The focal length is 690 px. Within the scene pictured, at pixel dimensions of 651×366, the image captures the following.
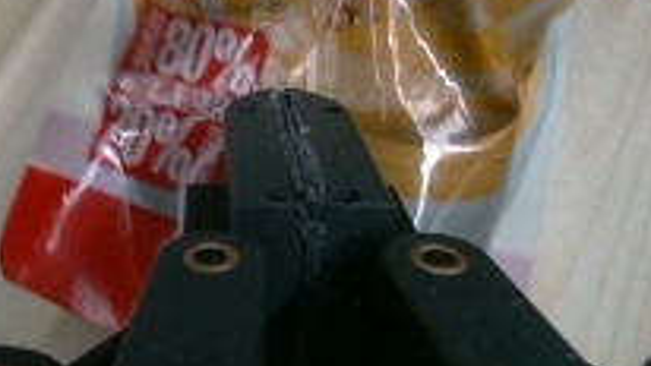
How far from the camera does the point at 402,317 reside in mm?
66

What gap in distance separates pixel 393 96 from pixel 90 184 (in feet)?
0.148

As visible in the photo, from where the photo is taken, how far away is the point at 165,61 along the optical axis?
0.096 metres

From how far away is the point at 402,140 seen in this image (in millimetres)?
101

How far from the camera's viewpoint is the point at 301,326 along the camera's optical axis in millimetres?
78

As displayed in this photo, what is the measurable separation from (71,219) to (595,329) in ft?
0.384

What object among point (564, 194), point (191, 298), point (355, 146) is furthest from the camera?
point (564, 194)

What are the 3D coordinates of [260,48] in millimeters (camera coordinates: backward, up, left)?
(-98, 19, 9)

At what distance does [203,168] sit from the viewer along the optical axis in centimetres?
9.5

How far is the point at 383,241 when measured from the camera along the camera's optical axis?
0.249ft

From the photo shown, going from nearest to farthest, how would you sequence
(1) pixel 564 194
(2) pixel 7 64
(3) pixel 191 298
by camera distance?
1. (3) pixel 191 298
2. (2) pixel 7 64
3. (1) pixel 564 194

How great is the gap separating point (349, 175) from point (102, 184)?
3.7cm

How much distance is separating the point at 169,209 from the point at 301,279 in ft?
0.092

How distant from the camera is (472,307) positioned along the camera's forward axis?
2.57 inches

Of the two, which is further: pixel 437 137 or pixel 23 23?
pixel 23 23

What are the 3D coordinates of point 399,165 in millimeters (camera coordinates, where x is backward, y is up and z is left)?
(-101, 3, -10)

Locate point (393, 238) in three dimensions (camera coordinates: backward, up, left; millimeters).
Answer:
(-75, -6, -7)

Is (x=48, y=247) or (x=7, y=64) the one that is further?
(x=7, y=64)

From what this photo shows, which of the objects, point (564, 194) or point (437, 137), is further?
point (564, 194)

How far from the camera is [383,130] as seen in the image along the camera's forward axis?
3.97 inches

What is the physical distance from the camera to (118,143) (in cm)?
9.4
